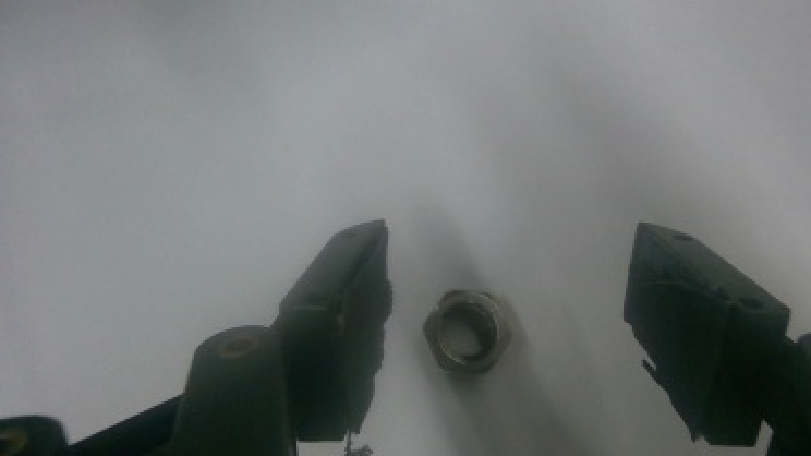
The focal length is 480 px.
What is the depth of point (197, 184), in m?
0.15
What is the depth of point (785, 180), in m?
0.14
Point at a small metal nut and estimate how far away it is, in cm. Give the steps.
Position in the image: (476, 313)
Edges: (424, 331), (509, 331)
Apparent size = 509 − 424 = 85 px
True size ≈ 2.3 cm
Depth = focal length × true size ÷ apparent size = 480 × 2.3 ÷ 85 = 13.0 cm
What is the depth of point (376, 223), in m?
0.10
